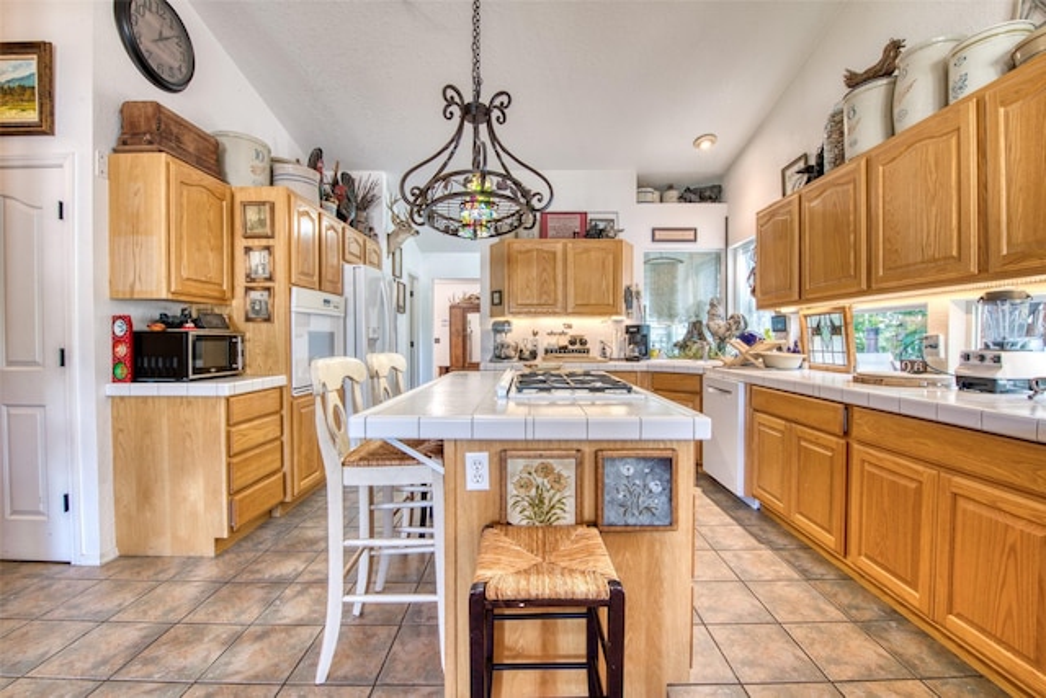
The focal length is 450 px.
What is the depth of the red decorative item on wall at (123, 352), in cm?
232.0
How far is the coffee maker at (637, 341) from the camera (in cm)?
439.5
